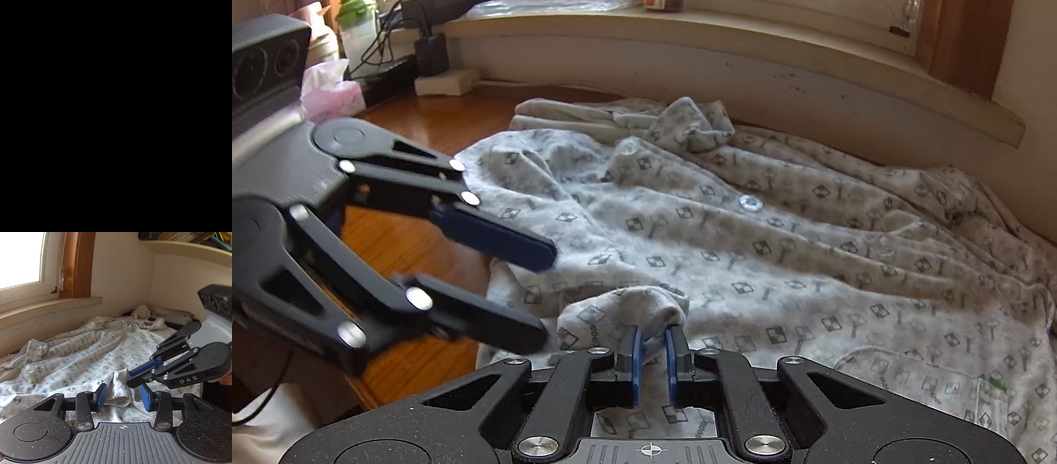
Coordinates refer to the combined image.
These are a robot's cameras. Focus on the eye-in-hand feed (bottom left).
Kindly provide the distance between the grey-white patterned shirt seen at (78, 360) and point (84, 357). 1.8 centimeters.
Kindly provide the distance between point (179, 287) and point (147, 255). 31.0 centimeters.
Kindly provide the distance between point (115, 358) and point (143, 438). 25.7 centimeters.
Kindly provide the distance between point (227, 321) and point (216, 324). 2.8 centimeters.
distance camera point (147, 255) 68.8 centimeters.
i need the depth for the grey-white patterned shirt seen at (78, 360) 26.8 centimeters.
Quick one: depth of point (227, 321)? 10.8 centimeters.
